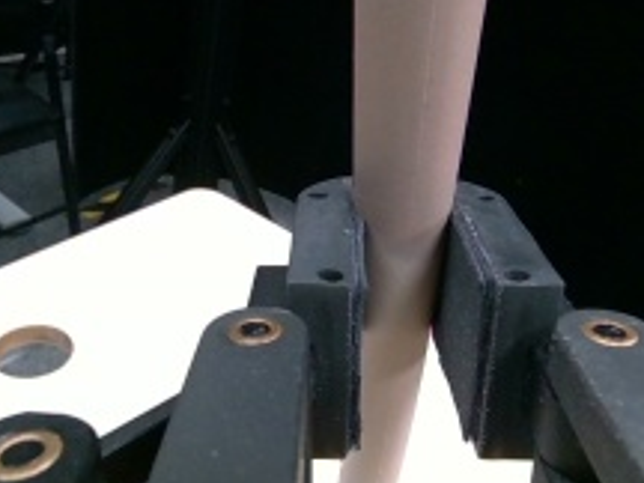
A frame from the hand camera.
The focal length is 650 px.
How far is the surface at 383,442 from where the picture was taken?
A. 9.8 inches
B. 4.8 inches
B.
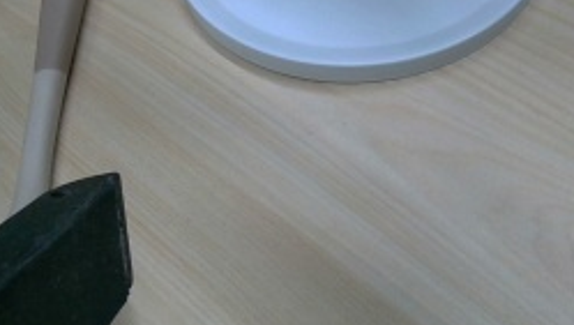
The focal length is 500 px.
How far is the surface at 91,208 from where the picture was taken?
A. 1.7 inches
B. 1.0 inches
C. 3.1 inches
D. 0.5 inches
C.
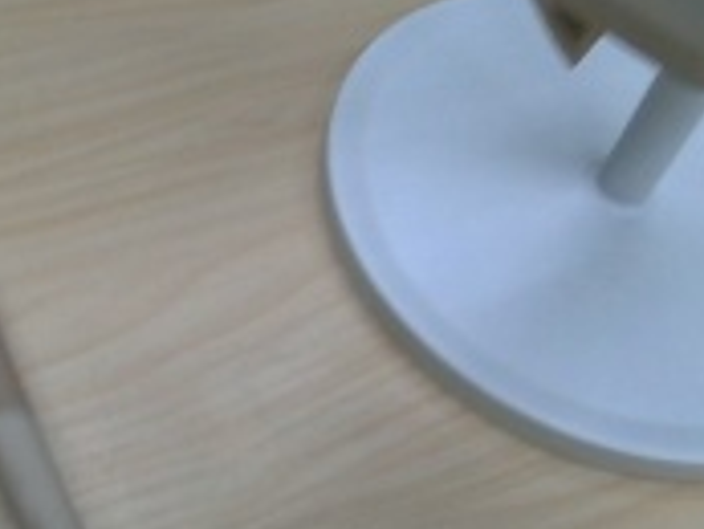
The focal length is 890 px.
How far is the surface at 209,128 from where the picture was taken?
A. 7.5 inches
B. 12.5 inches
B.
